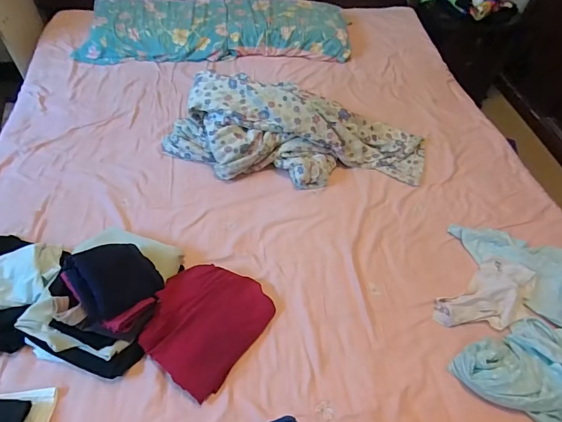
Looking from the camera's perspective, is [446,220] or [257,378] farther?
[446,220]

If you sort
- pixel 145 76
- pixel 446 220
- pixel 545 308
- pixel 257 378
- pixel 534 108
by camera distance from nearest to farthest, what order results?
pixel 257 378, pixel 545 308, pixel 446 220, pixel 145 76, pixel 534 108

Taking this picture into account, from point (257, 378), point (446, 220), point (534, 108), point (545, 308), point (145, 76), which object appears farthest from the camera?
point (534, 108)

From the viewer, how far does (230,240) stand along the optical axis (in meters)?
1.014

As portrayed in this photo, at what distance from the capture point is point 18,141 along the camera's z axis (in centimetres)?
118.1

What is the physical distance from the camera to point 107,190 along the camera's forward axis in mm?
1101

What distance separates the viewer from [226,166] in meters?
1.102

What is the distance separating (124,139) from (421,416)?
1.162 m

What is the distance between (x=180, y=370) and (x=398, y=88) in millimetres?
1273

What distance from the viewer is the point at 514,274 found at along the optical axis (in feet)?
3.061

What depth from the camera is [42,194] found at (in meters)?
1.068

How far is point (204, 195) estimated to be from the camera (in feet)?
3.665

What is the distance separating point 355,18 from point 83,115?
127.4 centimetres

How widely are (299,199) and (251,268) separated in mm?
258

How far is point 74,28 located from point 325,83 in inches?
44.71

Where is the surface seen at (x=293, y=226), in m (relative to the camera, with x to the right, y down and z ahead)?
(0.036, 0.043, 1.032)

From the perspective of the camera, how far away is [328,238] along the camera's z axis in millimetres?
1010

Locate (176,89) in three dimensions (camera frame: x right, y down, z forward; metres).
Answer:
(-0.406, -0.470, 1.398)

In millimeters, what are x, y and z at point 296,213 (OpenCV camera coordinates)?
(45, 7, 1054)

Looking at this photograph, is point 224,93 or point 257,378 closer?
point 257,378

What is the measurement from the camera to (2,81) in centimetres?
196.8

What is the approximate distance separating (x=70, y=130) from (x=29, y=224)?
15.26 inches

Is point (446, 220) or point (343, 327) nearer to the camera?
point (343, 327)
